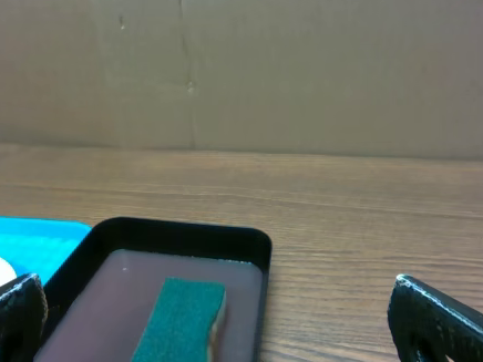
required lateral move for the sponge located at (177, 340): left
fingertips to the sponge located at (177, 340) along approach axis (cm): 10.8
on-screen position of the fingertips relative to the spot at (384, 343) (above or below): above
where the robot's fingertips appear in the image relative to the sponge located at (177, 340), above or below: above
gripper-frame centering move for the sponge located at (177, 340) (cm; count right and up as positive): [-2.7, -15.2]
